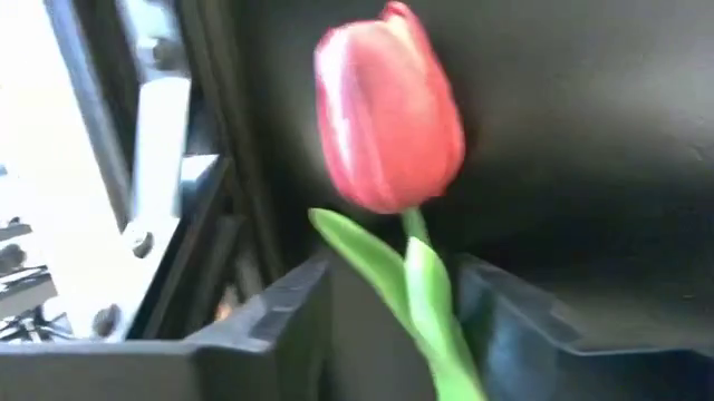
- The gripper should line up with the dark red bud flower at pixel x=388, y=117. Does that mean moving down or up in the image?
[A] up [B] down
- A
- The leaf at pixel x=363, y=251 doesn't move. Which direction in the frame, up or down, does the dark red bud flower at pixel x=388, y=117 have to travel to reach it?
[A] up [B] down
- B
